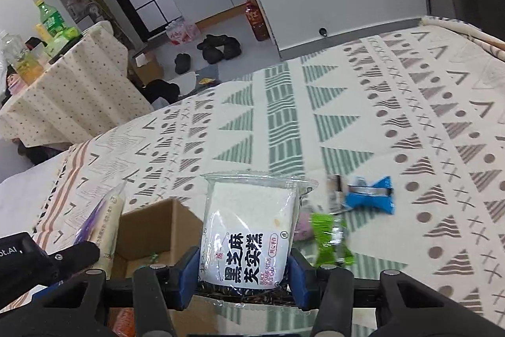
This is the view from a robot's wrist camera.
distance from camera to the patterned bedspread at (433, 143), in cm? 33.1 centimetres
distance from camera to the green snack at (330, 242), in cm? 28.2 centimetres
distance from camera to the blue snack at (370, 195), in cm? 30.8 centimetres
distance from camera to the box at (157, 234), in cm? 35.7 centimetres
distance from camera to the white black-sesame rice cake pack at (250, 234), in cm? 12.0 centimetres
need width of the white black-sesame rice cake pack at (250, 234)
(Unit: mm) 38 millimetres
